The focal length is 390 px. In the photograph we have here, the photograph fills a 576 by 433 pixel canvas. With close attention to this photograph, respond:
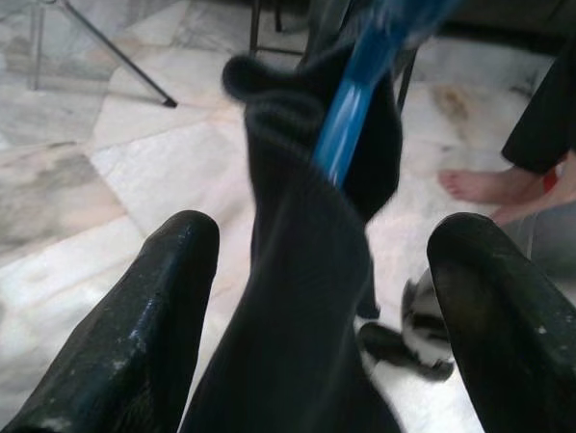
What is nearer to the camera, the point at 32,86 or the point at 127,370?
the point at 127,370

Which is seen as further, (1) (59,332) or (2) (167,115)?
(2) (167,115)

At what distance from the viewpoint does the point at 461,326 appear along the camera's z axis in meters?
0.084

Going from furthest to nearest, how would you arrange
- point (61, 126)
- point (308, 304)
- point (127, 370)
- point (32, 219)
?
point (61, 126)
point (32, 219)
point (308, 304)
point (127, 370)

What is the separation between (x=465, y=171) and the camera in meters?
0.983

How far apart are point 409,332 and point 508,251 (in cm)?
41.6

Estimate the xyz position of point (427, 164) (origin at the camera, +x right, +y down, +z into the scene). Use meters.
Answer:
(0.371, -0.138, 1.020)

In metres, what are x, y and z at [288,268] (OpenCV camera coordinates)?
(0.000, 0.011, 0.081)

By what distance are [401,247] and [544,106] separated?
0.420 metres

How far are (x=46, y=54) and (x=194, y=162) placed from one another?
2.134 feet

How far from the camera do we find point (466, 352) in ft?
0.266

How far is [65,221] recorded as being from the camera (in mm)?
898

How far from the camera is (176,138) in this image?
1041 millimetres

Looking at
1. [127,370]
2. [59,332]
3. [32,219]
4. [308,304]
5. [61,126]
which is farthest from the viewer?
[61,126]

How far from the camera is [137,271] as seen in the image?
71mm

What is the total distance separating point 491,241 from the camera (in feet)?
0.261

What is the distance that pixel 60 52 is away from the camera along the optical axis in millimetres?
1202

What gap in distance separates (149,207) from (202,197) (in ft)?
0.416

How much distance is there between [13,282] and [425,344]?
32.67 inches

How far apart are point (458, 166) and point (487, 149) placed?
4.42 inches

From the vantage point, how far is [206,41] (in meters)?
1.259

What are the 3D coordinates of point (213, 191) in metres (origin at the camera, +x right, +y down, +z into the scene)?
(-0.184, -0.061, 0.957)

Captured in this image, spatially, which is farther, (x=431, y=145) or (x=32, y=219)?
(x=431, y=145)
